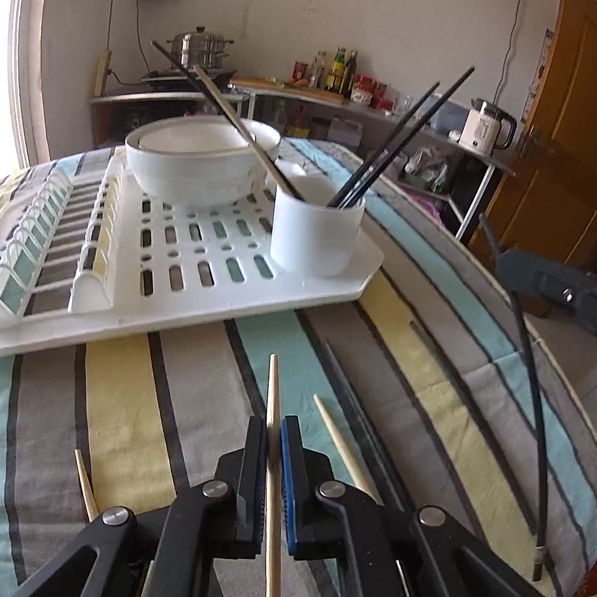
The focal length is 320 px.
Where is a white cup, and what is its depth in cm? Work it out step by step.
Position in the image: (312, 239)
Endpoints: (273, 215), (357, 236)
Apparent size = sqrt((357 - 273)^2 + (236 - 215)^2) = 87 px
Physical size ≈ 6.4 cm
Distance from the camera = focal length * physical size / apparent size = 320 * 6.4 / 87 = 23.5 cm
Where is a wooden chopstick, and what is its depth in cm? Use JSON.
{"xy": [207, 87], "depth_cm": 16.4}
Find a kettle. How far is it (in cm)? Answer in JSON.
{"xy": [484, 120], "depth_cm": 81.7}
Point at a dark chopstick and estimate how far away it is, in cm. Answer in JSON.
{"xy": [373, 156], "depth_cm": 21.7}
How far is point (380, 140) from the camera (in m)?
1.333
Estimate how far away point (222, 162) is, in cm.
23.1
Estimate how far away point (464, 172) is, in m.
1.242
